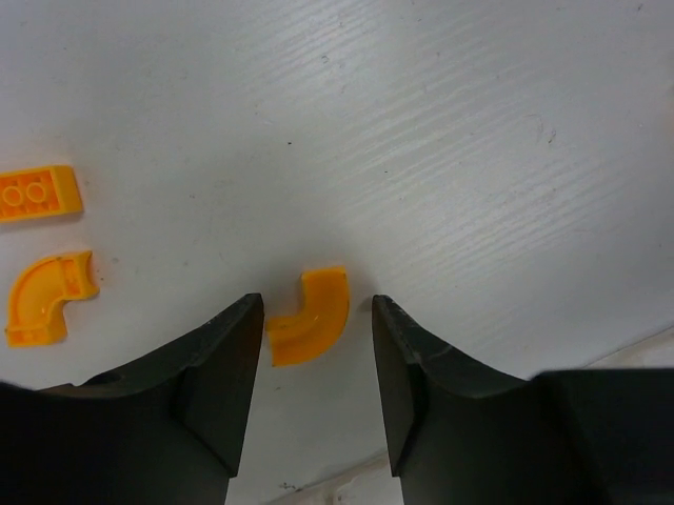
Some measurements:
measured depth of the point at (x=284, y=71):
13.7 cm
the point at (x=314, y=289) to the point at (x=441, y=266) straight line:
4.8 cm
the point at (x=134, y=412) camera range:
5.6 cm
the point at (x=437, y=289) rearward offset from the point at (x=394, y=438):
4.8 cm
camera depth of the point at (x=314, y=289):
15.0 cm
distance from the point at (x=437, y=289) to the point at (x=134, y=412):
11.9 cm
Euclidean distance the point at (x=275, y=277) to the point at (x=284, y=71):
7.1 cm
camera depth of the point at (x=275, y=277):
15.2 cm
